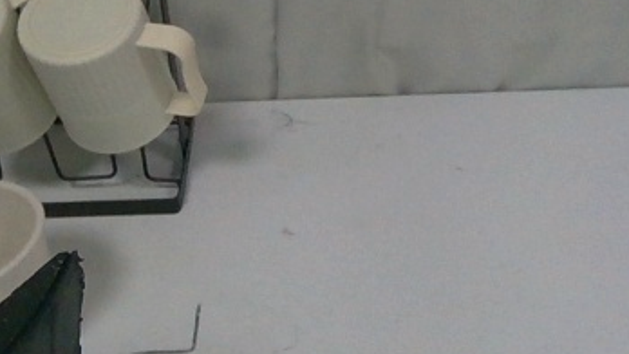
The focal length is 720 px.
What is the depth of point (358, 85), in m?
0.639
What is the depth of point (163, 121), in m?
0.483
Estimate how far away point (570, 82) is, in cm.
64.5
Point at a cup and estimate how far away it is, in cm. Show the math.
Pixel: (89, 37)
Edges: (45, 91), (168, 25)
Size in pixels = sqrt((168 - 45)**2 + (91 - 25)**2) = 140 px
Real size ~ 8.4 cm
Depth = focal length * real size / size in pixels = 720 * 8.4 / 140 = 43.2 cm
